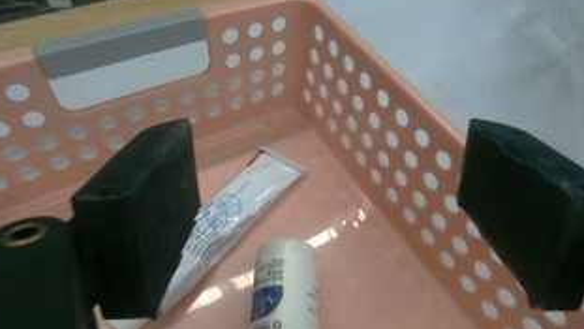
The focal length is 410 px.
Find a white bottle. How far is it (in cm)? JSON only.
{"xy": [282, 309], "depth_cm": 17.5}
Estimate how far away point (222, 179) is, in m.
0.25
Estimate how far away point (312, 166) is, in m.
0.26
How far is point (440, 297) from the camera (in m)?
0.22
